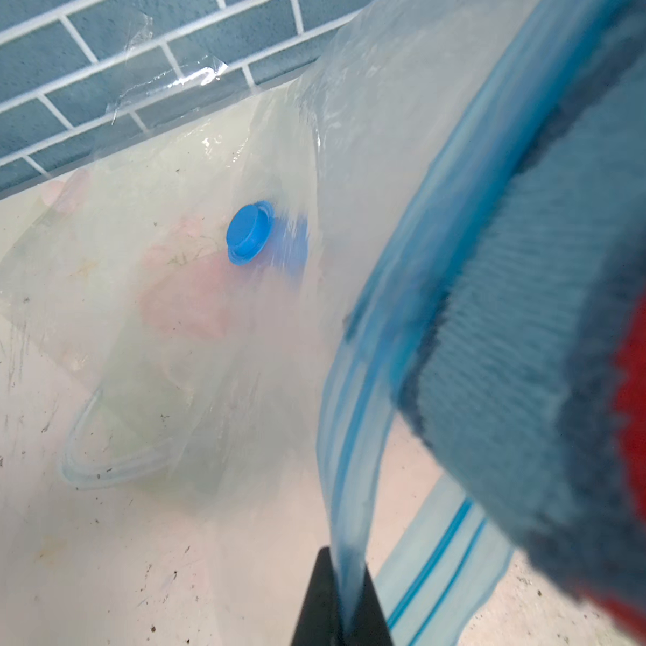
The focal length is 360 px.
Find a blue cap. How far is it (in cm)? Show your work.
Pixel: (248, 232)
Edge pixels: (234, 263), (262, 201)
Size in pixels = sqrt((262 - 234)**2 + (263 - 201)**2) = 68 px
Real size ~ 5.3 cm
Depth = focal length * real size / size in pixels = 360 * 5.3 / 68 = 28.1 cm
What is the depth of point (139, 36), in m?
0.309
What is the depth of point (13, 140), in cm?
33.9
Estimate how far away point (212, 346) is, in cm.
28.3
